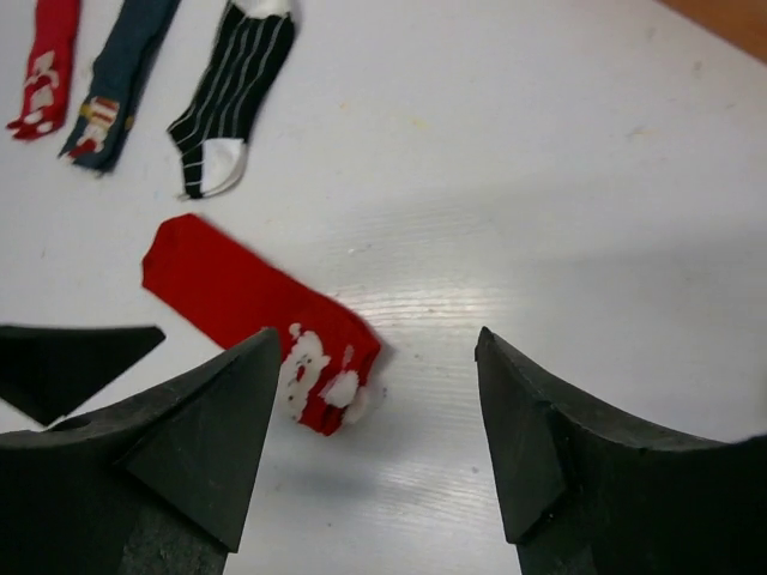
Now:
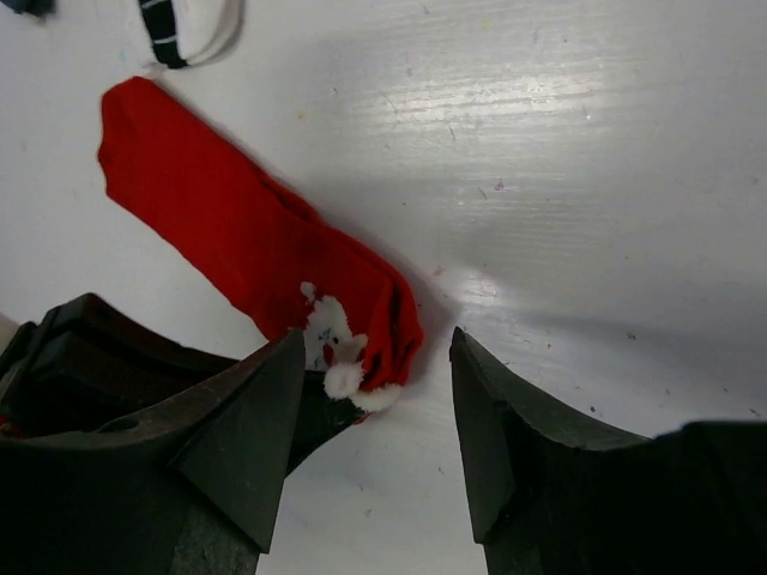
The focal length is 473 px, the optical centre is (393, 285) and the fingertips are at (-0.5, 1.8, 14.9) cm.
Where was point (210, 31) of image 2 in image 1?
[224, 178]
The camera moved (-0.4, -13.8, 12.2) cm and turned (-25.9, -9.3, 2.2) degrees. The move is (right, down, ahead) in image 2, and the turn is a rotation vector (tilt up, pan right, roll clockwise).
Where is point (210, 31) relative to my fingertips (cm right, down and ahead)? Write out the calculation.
In image 1: (224, 178)
Lens distortion: small
Corrected for the turn = (224, 178) rotated by (25.9, 9.3, -2.2) degrees = (270, -72)
Parallax in y = -72 − 31 = -103 px
Pixels from centre = -72 − 285 = -357 px
Depth = (focal length × move down − pixels from centre × move ahead) / parallax = (473 × (-13.8) − (-357) × 12.2) / (-103) = (-6527.4 − (-4355.4)) / (-103) = -2172 / (-103) = 21.1 cm
Right of the camera ≈ -8.3 cm
Down from the camera ≈ -11.5 cm
Offset = (right, down, depth) − fingertips = (-8.3, -11.5, 21.1) − (-0.5, 1.8, 14.9) = (-7.8, -13.3, 6.2) cm
Would closing now pinch that exact spot? no
